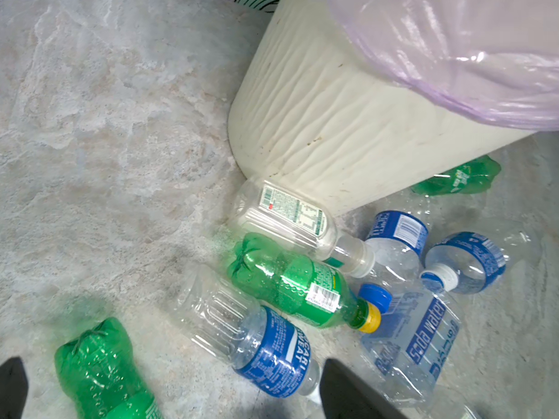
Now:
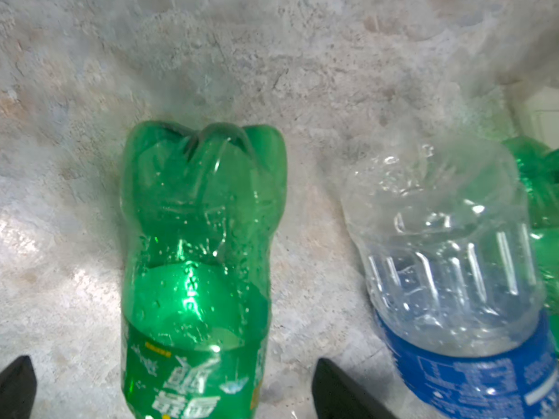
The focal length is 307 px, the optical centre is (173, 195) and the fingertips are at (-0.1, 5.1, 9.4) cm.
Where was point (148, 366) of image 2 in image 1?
out of view
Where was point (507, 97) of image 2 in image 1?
[228, 227]
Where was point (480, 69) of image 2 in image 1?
[208, 225]
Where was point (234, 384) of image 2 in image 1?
out of view
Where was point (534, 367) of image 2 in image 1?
[276, 343]
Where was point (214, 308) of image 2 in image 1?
[115, 410]
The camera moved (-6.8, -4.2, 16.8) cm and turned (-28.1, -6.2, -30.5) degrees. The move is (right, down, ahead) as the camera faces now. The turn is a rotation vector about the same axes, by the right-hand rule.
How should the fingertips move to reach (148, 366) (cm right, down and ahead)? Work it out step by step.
Same point in image 1: out of view, so can't triangulate
Depth ≈ 10.7 cm
Right of the camera ≈ -0.9 cm
Down from the camera ≈ 5.6 cm
Offset = (right, down, depth) − fingertips = (-0.9, 5.6, 10.7) − (-0.1, 5.1, 9.4) = (-0.8, 0.5, 1.3) cm
Between the fingers? maybe
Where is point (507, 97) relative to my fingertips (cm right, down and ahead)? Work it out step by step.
Same point in image 1: (228, 227)
Lens distortion: small
Without the rotation = (228, 227) rotated by (28.1, 6.2, 30.5) degrees = (281, 113)
Shift in x = 281 − 507 = -226 px
Pixels from centre = 281 − 173 = 108 px
Depth = (focal length × move right − pixels from centre × move ahead) / shift = (307 × (-6.8) − 108 × 16.8) / (-226) = (-2087.6 − 1814.4) / (-226) = -3902 / (-226) = 17.3 cm
Right of the camera ≈ 18.9 cm
Down from the camera ≈ -5.2 cm
Offset = (right, down, depth) − fingertips = (18.9, -5.2, 17.3) − (-0.1, 5.1, 9.4) = (19.0, -10.3, 7.9) cm
Between the fingers? no
